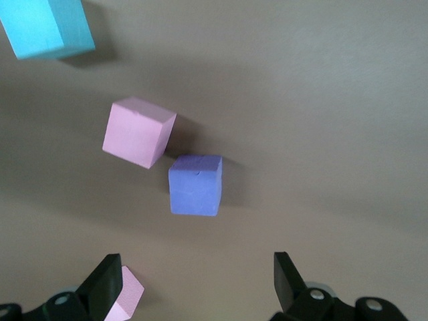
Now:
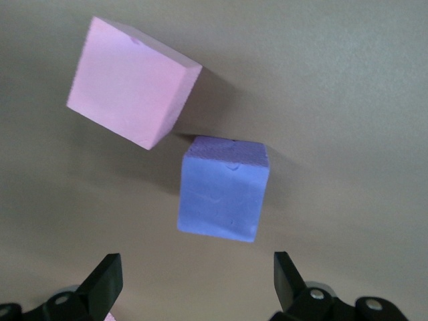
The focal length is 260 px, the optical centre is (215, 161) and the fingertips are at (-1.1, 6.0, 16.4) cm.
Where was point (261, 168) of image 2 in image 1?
[212, 171]
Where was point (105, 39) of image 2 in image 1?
[119, 114]
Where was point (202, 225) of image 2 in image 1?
[185, 208]
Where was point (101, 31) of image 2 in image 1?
[117, 110]
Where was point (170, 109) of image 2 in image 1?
[158, 145]
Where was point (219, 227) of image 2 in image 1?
[195, 208]
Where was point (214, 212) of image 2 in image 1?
[190, 200]
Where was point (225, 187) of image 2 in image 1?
[194, 185]
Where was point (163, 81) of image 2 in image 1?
[152, 131]
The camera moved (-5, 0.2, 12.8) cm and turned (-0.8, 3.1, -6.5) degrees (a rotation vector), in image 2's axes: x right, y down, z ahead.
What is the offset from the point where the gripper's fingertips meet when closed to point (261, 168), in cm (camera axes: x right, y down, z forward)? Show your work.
Match in image 1: (212, 171)
Lens distortion: small
Corrected for the turn = (212, 171) rotated by (0.8, -3.1, 6.5) degrees = (197, 166)
Shift in x = 197 - 261 = -64 px
Pixels from centre = 197 - 215 = -18 px
Depth = (focal length * move right - pixels from centre * move ahead) / shift = (260 * (-5) - (-18) * 12.8) / (-64) = (-1300 - (-230.4)) / (-64) = -1069.6 / (-64) = 16.7 cm
Right of the camera = (x - centre x) * depth / focal length = (261 - 215) * 16.7 / 260 = 3.0 cm
Down from the camera = (y - centre y) * depth / focal length = (168 - 161) * 16.7 / 260 = 0.4 cm
From the fingertips = (right, down, depth) - fingertips = (3.0, 0.4, 16.7) - (-1.1, 6.0, 16.4) = (4.1, -5.6, 0.3) cm
Between the fingers? no
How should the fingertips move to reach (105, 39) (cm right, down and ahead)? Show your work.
Match in image 1: (119, 114)
Lens distortion: small
Corrected for the turn = (119, 114) rotated by (0.8, -3.1, 6.5) degrees = (109, 98)
Shift in y = 98 - 39 = 59 px
Pixels from centre = 98 - 161 = -63 px
Depth = (focal length * move down - pixels from centre * move ahead) / shift = (260 * 0.2 - (-63) * 12.8) / 59 = (52 - (-806.4)) / 59 = 858.4 / 59 = 14.5 cm
Right of the camera = (x - centre x) * depth / focal length = (105 - 215) * 14.5 / 260 = -6.1 cm
Down from the camera = (y - centre y) * depth / focal length = (39 - 161) * 14.5 / 260 = -6.8 cm
From the fingertips = (right, down, depth) - fingertips = (-6.1, -6.8, 14.5) - (-1.1, 6.0, 16.4) = (-5.0, -12.8, -1.9) cm
Between the fingers? no
